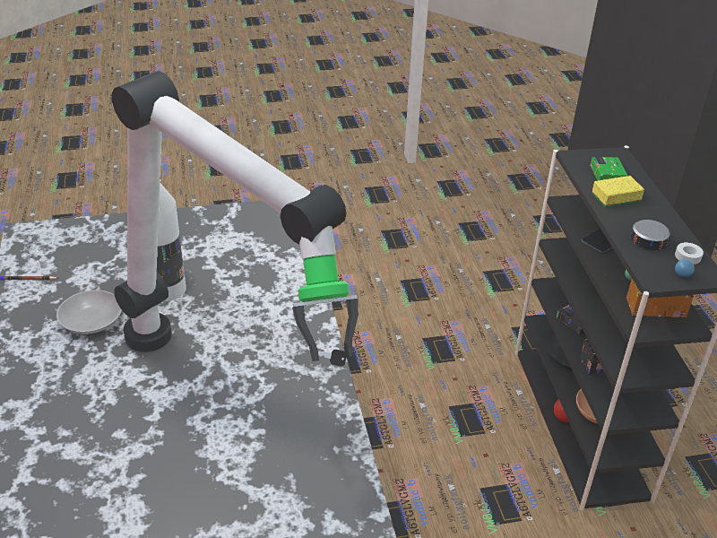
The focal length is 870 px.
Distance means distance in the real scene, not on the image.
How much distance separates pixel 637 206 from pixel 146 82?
1314 mm

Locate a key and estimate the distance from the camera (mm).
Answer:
(335,357), 1423 mm

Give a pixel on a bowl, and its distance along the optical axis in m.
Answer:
(89, 311), 1.917 m

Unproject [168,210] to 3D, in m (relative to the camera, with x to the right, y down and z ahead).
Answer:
(-0.398, -0.123, 1.828)

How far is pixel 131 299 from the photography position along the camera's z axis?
5.704 feet

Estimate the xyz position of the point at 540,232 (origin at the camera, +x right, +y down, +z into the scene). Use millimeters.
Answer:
(538, -107, 2567)

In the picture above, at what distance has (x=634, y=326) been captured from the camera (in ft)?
6.50

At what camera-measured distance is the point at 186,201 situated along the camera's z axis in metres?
3.53

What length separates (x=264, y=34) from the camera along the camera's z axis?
4.86 m

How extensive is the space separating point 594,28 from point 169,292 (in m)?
2.30

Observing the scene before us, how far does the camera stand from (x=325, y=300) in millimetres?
1421

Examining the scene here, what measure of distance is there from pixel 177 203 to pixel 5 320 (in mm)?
1674

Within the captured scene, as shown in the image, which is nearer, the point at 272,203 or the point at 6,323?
the point at 272,203

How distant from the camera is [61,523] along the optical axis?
1491 millimetres

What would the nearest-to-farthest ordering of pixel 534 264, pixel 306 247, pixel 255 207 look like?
pixel 306 247 < pixel 255 207 < pixel 534 264

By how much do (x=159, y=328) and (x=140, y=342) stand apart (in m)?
0.05

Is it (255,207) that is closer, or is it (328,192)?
(328,192)

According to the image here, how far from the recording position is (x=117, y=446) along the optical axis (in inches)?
64.00

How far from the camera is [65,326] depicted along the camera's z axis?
1.84 m
